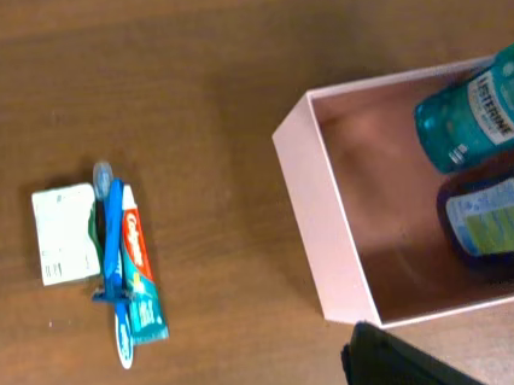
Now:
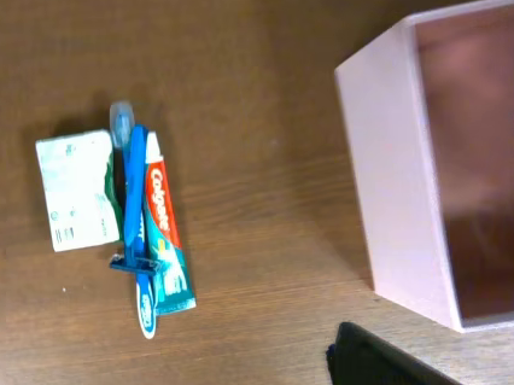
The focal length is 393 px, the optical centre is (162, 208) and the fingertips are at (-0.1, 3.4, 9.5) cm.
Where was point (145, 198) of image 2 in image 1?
[122, 238]
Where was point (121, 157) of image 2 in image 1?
[102, 205]
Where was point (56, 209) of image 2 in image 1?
[46, 248]
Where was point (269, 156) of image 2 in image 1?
[225, 204]
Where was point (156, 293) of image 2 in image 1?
[132, 323]
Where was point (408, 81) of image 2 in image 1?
[318, 141]
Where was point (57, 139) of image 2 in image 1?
[49, 191]
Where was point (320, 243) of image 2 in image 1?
[273, 275]
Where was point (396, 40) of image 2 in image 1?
[302, 111]
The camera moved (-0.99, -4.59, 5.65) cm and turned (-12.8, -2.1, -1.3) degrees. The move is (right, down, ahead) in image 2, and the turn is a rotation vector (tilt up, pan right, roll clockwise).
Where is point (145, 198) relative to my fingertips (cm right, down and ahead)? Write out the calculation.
Same point in image 1: (122, 238)
Lens distortion: small
Corrected for the turn = (122, 238) rotated by (12.8, 2.1, 1.3) degrees = (137, 149)
Parallax in y = 149 - 198 = -49 px
Pixels from centre = 149 - 208 = -59 px
Depth = (focal length * move down - pixels from centre * move ahead) / parallax = (393 * (-4.59) - (-59) * 5.65) / (-49) = (-1803.87 - (-333.35)) / (-49) = -1470.52 / (-49) = 30.0 cm
Right of the camera = (x - centre x) * depth / focal length = (145 - 162) * 30.0 / 393 = -1.3 cm
Down from the camera = (y - centre y) * depth / focal length = (198 - 208) * 30.0 / 393 = -0.8 cm
From the fingertips = (right, down, depth) - fingertips = (-1.3, -0.8, 30.0) - (-0.1, 3.4, 9.5) = (-1.2, -4.2, 20.5) cm
Is that point where the fingertips would close? no
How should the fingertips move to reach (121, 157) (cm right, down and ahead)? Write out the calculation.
Same point in image 1: (102, 205)
Lens distortion: small
Corrected for the turn = (102, 205) rotated by (12.8, 2.1, 1.3) degrees = (116, 115)
Parallax in y = 115 - 157 = -42 px
Pixels from centre = 115 - 208 = -93 px
Depth = (focal length * move down - pixels from centre * move ahead) / parallax = (393 * (-4.59) - (-93) * 5.65) / (-42) = (-1803.87 - (-525.45)) / (-42) = -1278.42 / (-42) = 30.4 cm
Right of the camera = (x - centre x) * depth / focal length = (121 - 162) * 30.4 / 393 = -3.2 cm
Down from the camera = (y - centre y) * depth / focal length = (157 - 208) * 30.4 / 393 = -3.9 cm
From the fingertips = (right, down, depth) - fingertips = (-3.2, -3.9, 30.4) - (-0.1, 3.4, 9.5) = (-3.1, -7.3, 20.9) cm
Is that point where the fingertips would close? no
